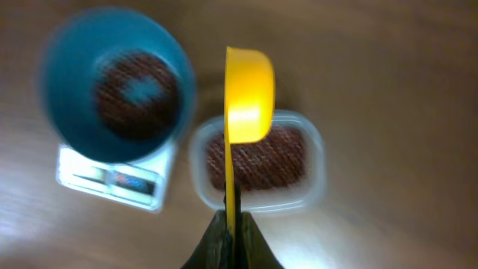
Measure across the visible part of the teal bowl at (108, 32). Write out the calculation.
Real size ≈ 16.9 cm
Opposite edges: (52, 124), (177, 42)
Size in pixels = sqrt((177 - 52)^2 + (124 - 42)^2) = 149 px
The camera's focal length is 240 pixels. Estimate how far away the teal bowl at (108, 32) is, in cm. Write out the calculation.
Distance = focal length * real size / size in pixels = 240 * 16.9 / 149 = 27.2 cm
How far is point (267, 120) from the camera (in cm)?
14.4
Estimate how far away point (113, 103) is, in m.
0.322
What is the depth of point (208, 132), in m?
0.297
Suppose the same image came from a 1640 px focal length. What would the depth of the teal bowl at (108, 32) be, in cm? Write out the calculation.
Distance = focal length * real size / size in pixels = 1640 * 16.9 / 149 = 186.0 cm
